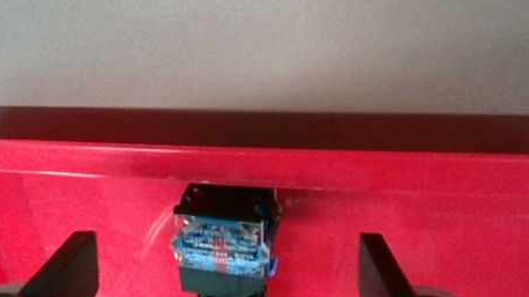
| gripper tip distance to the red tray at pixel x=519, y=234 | 0.11 metres |
